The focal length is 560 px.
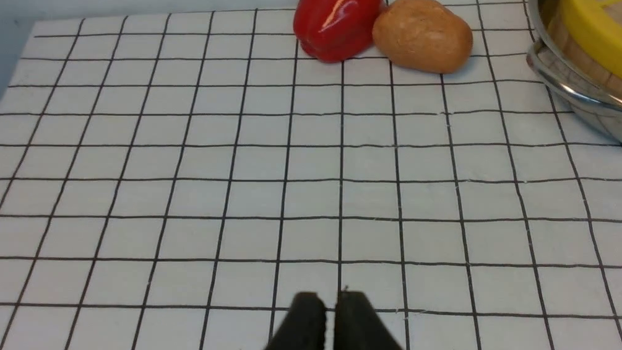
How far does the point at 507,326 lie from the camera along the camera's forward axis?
0.374 meters

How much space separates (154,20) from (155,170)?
21.6 centimetres

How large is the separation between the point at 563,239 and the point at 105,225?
35.3 cm

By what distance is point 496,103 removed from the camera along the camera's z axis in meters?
0.502

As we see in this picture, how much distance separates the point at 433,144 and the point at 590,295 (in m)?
0.169

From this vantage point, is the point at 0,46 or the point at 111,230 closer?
the point at 111,230

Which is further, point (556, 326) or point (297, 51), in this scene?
point (297, 51)

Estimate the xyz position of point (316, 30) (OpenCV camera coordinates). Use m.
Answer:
(0.005, -0.133, 0.517)

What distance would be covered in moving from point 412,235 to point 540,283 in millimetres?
96

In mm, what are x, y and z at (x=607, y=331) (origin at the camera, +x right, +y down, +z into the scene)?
(197, 104, 368)

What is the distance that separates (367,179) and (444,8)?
0.174 m

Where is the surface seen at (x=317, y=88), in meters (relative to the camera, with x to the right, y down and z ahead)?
(0.006, -0.082, 0.530)

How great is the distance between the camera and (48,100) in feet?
1.786

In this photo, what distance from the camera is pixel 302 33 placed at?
52.9 cm

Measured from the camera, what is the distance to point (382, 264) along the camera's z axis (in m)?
0.408

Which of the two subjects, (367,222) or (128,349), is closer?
(128,349)

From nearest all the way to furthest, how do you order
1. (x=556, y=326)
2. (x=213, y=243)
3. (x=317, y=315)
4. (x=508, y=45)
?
(x=317, y=315) → (x=556, y=326) → (x=213, y=243) → (x=508, y=45)

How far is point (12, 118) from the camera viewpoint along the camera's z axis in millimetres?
532

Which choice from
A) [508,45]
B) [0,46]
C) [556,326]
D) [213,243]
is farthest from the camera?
[0,46]

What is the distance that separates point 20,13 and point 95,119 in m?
0.202

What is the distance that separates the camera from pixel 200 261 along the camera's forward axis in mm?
421

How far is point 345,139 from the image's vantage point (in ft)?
1.600

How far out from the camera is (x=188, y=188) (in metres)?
0.465
